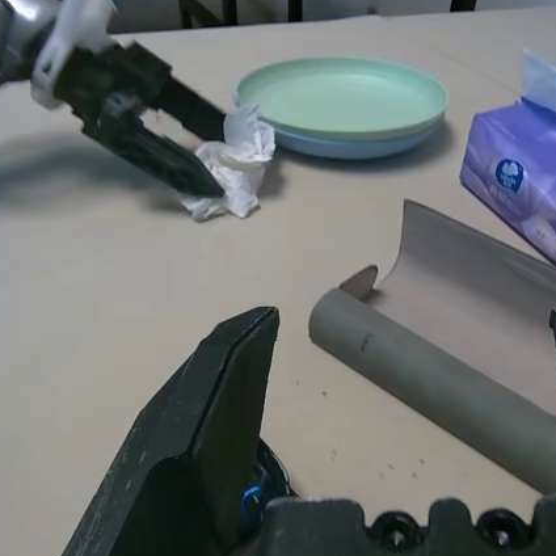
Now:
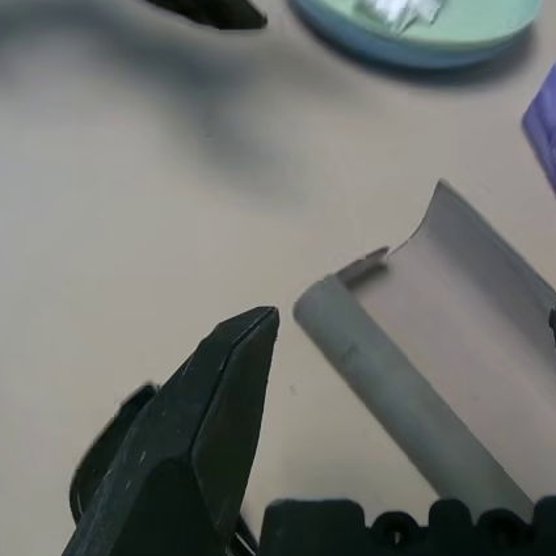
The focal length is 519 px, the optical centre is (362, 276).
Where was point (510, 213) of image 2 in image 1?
hidden
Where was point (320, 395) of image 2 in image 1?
[348, 392]
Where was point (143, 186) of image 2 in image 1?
[156, 267]
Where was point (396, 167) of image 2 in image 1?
[366, 224]
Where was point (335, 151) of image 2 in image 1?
[312, 221]
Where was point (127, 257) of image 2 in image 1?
[152, 318]
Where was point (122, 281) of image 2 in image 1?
[150, 335]
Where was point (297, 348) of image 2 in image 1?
[317, 361]
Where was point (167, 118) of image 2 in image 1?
[167, 220]
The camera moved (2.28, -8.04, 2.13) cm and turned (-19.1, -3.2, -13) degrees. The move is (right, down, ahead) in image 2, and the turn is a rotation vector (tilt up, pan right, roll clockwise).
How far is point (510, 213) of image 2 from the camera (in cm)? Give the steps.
Same point in image 1: hidden, so can't triangulate
Depth by eye ~ 30.1 cm
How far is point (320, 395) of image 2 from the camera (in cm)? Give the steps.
Same point in image 1: (348, 392)
Lens distortion: small
Corrected for the turn = (348, 392) rotated by (19.1, 3.2, 13) degrees = (371, 216)
Disparity in y = 216 - 395 = -179 px
Pixels from centre = 216 - 276 = -60 px
Depth = (focal length * move down - pixels from centre * move ahead) / disparity = (519 * (-8.04) - (-60) * 2.13) / (-179) = (-4172.76 - (-127.8)) / (-179) = -4044.96 / (-179) = 22.6 cm
